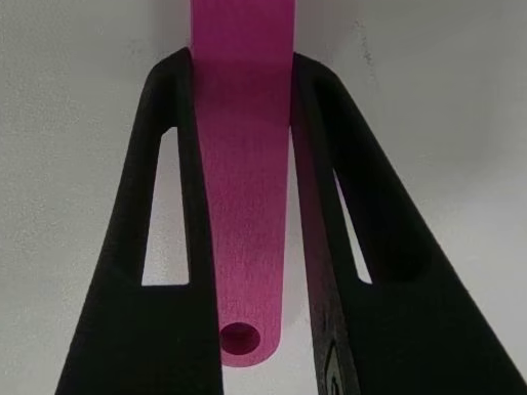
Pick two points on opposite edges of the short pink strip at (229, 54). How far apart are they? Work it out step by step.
Physical size ≈ 1.7 cm
Opposite edges: (191, 54), (292, 54)
Apparent size = 292 - 191 = 101 px
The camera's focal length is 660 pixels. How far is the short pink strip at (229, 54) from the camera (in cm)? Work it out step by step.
Depth = focal length × physical size / apparent size = 660 × 1.7 / 101 = 11.1 cm
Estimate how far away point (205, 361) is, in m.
0.071
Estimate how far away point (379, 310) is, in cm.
7.5
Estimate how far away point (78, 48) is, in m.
0.124
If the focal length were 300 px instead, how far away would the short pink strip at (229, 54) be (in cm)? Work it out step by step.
Depth = focal length × physical size / apparent size = 300 × 1.7 / 101 = 5.0 cm
